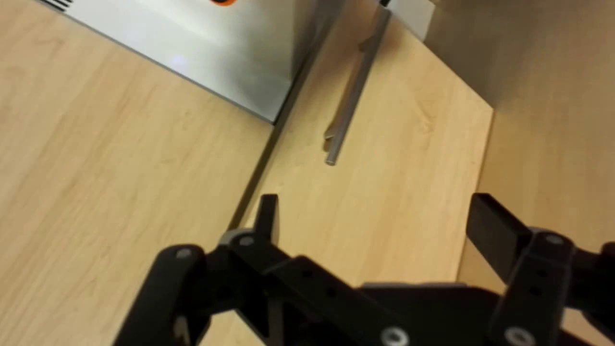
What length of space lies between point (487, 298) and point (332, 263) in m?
0.324

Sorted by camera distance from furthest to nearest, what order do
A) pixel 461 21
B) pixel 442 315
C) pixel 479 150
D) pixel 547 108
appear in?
pixel 461 21 > pixel 479 150 > pixel 547 108 > pixel 442 315

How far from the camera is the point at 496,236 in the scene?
137 mm

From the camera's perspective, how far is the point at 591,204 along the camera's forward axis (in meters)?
0.366

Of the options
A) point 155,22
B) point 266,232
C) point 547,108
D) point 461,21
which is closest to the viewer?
point 266,232

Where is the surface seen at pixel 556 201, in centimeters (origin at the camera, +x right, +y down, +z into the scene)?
(28.1, 3.2, 40.2)

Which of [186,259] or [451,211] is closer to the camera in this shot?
[186,259]

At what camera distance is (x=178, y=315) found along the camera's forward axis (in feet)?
0.274

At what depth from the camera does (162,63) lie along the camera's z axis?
0.391 meters

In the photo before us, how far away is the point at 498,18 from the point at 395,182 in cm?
44.6

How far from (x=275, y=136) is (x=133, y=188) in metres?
0.161

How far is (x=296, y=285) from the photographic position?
0.087 metres

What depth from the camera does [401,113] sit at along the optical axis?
1.633 feet

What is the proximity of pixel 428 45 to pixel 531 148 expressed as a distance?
53.8 centimetres

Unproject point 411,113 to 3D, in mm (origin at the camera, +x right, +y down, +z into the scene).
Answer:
(145, -86, 504)

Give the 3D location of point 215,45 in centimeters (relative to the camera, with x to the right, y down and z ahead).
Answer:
(-11.2, -15.2, 41.7)

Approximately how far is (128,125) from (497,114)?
0.522 meters

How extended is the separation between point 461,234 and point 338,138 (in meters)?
0.227

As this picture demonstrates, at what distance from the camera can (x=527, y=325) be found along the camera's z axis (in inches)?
2.87

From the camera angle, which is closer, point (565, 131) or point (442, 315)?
point (442, 315)

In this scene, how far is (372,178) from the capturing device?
0.455 metres

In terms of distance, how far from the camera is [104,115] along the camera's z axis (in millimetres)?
353
